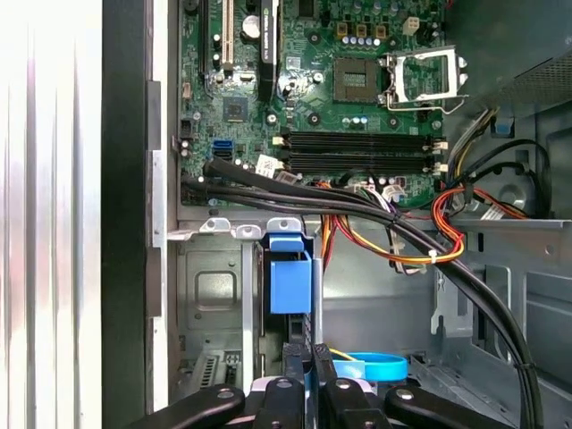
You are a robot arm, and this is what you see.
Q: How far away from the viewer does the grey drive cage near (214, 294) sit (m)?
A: roughly 0.33 m
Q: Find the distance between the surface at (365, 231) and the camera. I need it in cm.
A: roughly 35 cm
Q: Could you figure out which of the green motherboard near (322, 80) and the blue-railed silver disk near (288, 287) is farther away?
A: the green motherboard
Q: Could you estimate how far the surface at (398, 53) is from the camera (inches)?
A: roughly 13 in
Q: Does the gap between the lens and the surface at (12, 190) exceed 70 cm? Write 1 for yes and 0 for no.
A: 0
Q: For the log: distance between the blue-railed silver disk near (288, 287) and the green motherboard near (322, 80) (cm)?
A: roughly 22 cm
